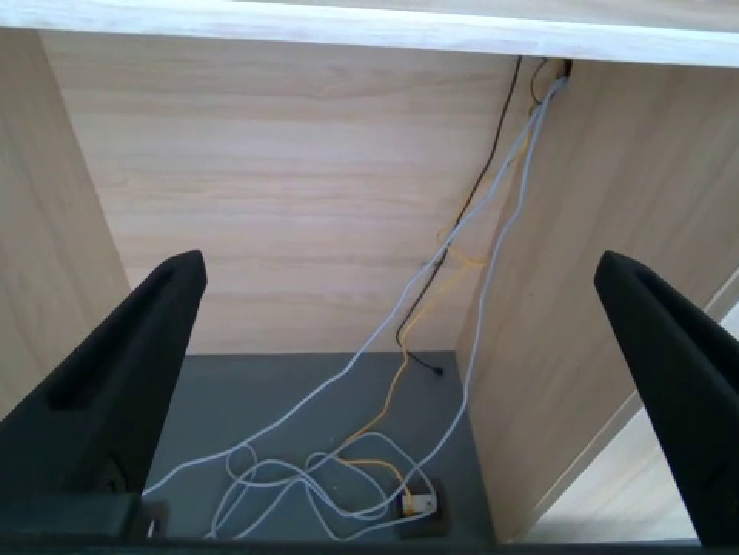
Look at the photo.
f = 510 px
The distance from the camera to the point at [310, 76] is 0.796 m.
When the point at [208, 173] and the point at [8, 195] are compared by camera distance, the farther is the point at [208, 173].
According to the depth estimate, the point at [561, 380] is 0.780 m from the camera.
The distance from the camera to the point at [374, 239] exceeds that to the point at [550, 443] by 0.214 m.
